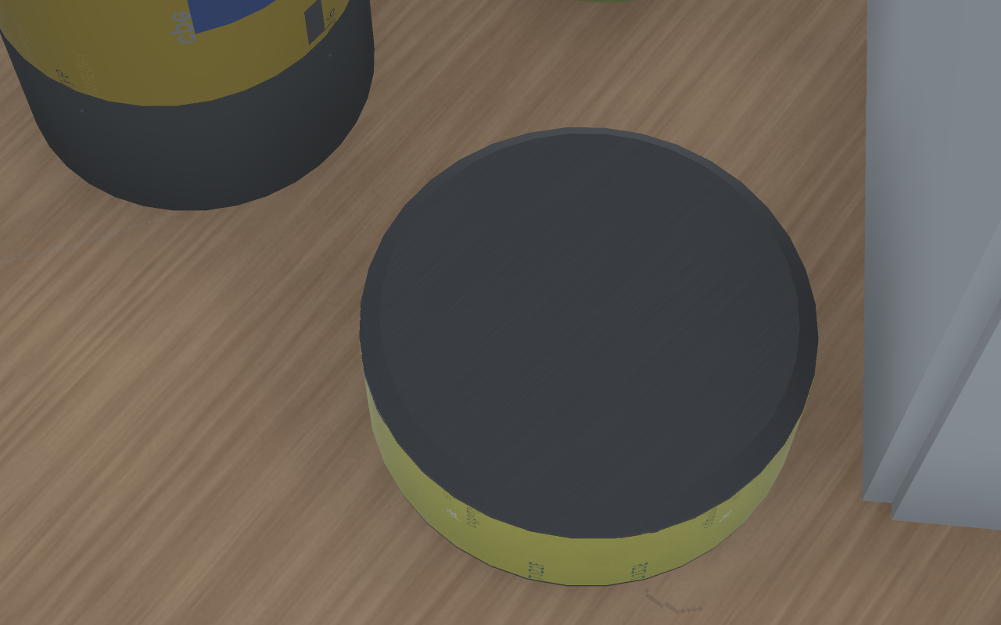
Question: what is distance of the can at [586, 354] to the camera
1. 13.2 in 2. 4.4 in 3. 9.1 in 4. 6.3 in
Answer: 1.

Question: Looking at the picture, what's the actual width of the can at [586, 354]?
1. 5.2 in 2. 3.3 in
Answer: 2.

